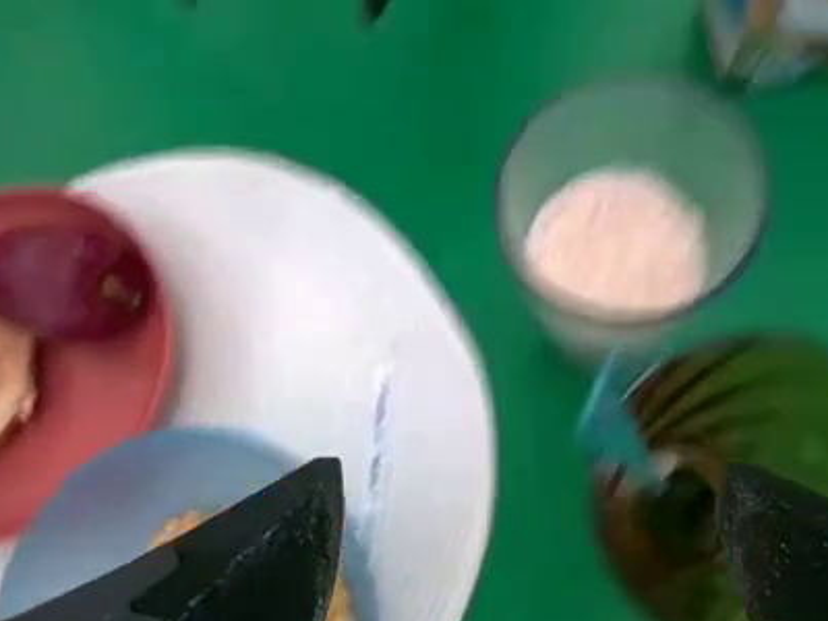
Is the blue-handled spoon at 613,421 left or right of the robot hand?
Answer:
Right.
